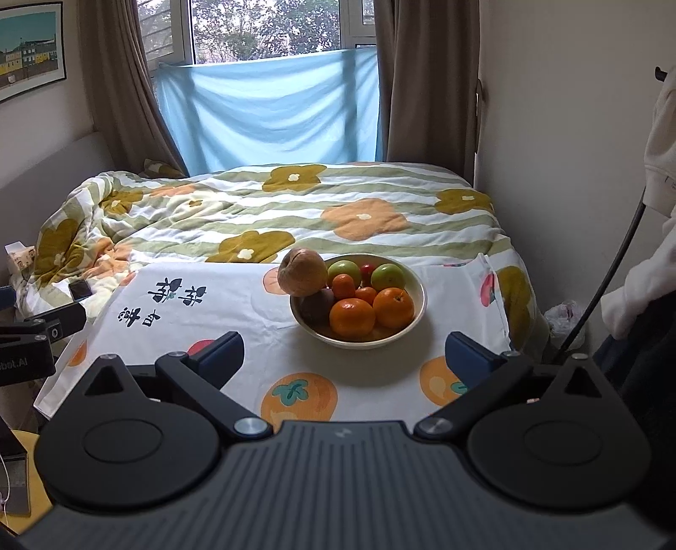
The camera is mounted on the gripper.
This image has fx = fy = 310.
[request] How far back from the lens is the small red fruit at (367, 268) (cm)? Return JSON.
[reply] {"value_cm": 51.2}
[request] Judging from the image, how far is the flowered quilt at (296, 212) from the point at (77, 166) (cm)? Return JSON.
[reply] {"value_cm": 131.1}
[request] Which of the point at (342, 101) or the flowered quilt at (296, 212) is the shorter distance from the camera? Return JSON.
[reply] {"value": "flowered quilt at (296, 212)"}
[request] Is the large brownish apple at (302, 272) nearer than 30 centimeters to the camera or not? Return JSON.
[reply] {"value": false}
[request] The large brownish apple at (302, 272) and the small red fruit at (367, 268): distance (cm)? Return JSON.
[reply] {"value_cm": 12.9}
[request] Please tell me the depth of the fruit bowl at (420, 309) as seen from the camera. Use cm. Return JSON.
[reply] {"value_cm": 43.9}
